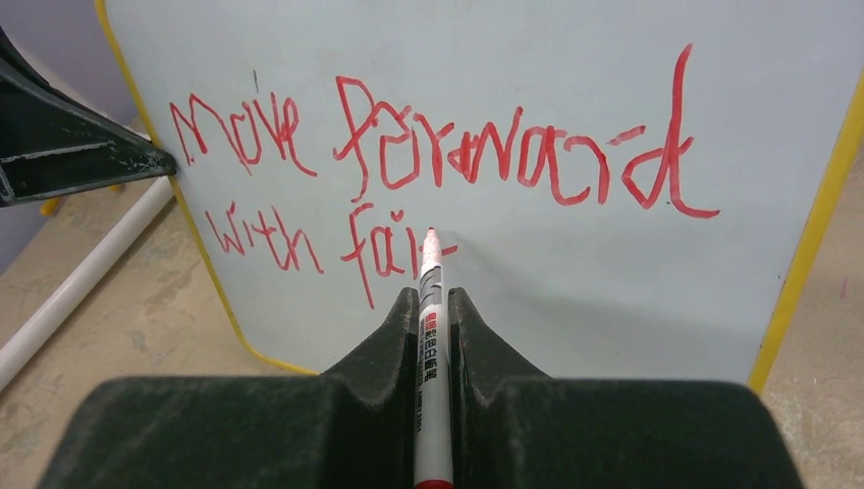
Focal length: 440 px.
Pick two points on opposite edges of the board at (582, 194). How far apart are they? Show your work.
Real size: about 35.3 cm
Edge pixels: (177, 194), (838, 194)
Size in pixels = 838 - 177 = 661 px
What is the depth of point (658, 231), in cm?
18.0
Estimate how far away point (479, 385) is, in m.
0.069
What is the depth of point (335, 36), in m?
0.197
